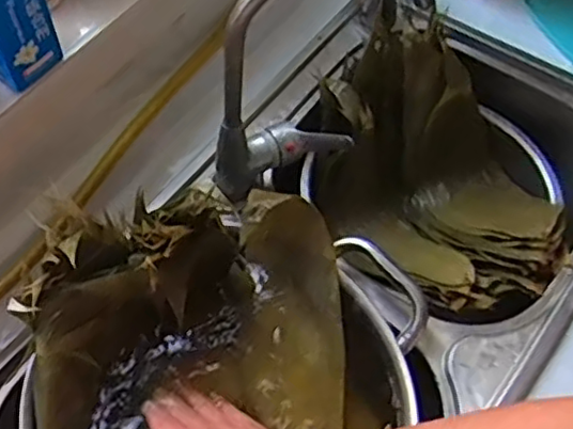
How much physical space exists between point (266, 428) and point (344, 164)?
34.5 cm

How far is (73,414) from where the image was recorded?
0.547 metres

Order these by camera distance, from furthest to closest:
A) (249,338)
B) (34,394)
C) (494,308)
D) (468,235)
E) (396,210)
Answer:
(396,210)
(468,235)
(494,308)
(249,338)
(34,394)

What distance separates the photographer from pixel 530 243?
702mm

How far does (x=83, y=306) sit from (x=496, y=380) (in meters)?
0.366

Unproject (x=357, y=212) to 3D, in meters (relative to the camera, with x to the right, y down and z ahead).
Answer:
(0.082, -0.003, 0.833)

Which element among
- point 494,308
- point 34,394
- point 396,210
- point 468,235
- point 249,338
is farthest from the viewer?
point 396,210

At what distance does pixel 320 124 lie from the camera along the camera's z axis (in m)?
0.773

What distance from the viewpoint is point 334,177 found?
80.8 centimetres

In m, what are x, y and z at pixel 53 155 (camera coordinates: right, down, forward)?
(-0.239, -0.061, 0.662)

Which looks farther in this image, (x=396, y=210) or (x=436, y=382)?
(x=396, y=210)

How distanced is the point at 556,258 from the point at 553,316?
0.067 meters

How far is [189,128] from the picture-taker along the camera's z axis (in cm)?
79.7

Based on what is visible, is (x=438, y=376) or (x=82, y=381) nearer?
(x=82, y=381)

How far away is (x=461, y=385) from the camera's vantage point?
62.8 cm

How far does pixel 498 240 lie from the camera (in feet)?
2.373

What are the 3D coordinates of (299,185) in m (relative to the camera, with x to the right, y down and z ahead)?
(0.013, -0.035, 0.799)

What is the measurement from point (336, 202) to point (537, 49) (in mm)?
291

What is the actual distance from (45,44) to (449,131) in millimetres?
488

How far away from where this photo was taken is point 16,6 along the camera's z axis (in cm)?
49.5

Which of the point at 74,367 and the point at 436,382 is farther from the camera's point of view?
the point at 436,382

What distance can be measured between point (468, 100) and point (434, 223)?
0.494ft

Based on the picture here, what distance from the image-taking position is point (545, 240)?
0.697 metres
